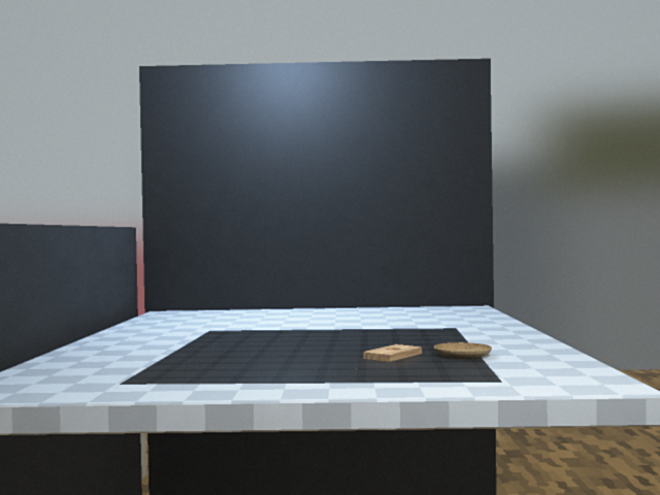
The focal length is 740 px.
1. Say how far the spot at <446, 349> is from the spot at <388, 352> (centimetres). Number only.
9.1
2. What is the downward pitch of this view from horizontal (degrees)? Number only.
1
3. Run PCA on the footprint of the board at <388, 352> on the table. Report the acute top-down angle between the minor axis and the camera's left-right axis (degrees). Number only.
40
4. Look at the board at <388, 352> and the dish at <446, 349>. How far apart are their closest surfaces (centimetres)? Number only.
1.8
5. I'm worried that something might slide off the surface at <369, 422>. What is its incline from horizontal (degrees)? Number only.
90
